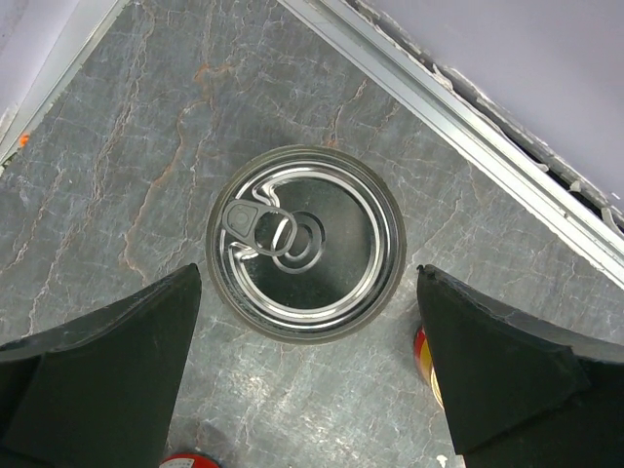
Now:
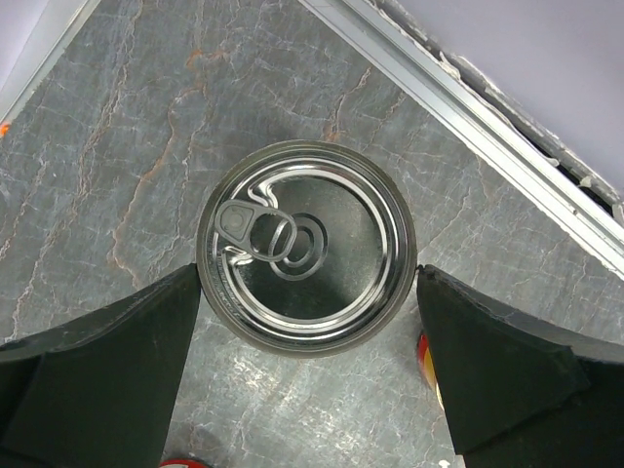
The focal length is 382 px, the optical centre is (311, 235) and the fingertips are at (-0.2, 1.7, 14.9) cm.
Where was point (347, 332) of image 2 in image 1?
[343, 321]
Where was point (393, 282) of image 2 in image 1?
[385, 275]
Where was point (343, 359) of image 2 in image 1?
[343, 355]
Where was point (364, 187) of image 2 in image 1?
[358, 188]
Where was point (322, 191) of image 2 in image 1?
[320, 191]
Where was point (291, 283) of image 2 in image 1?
[291, 275]
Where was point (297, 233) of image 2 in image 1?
[297, 230]
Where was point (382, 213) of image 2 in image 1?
[375, 211]
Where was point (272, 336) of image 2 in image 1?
[275, 325]
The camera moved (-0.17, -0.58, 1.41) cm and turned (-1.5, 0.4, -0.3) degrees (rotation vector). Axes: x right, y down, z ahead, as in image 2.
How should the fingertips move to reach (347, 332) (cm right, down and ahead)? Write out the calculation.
Match in image 1: (343, 321)
Lens distortion: small
With the camera's turn undone = (343, 321) rotated by (1.5, -0.4, 0.3) degrees = (340, 311)
Parallax in y = 311 - 332 = -21 px
Pixels from centre = 311 - 235 = 76 px
Depth = (focal length * move down - pixels from centre * move ahead) / parallax = (382 * (-0.58) - 76 * 1.41) / (-21) = (-221.56 - 107.16) / (-21) = -328.72 / (-21) = 15.7 cm
Right of the camera = (x - centre x) * depth / focal length = (347 - 311) * 15.7 / 382 = 1.5 cm
Down from the camera = (y - centre y) * depth / focal length = (332 - 235) * 15.7 / 382 = 4.0 cm
From the fingertips = (right, down, depth) - fingertips = (1.5, 4.0, 15.7) - (-0.2, 1.7, 14.9) = (1.7, 2.3, 0.8) cm
Between the fingers? no
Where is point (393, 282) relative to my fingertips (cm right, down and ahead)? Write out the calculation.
Match in image 1: (385, 275)
Lens distortion: small
With the camera's turn undone = (385, 275) rotated by (1.5, -0.4, 0.3) degrees = (382, 265)
Parallax in y = 265 - 282 = -17 px
Pixels from centre = 265 - 235 = 30 px
Depth = (focal length * move down - pixels from centre * move ahead) / parallax = (382 * (-0.58) - 30 * 1.41) / (-17) = (-221.56 - 42.3) / (-17) = -263.86 / (-17) = 15.5 cm
Right of the camera = (x - centre x) * depth / focal length = (393 - 311) * 15.5 / 382 = 3.3 cm
Down from the camera = (y - centre y) * depth / focal length = (282 - 235) * 15.5 / 382 = 1.9 cm
From the fingertips = (right, down, depth) - fingertips = (3.3, 1.9, 15.5) - (-0.2, 1.7, 14.9) = (3.5, 0.2, 0.6) cm
Between the fingers? maybe
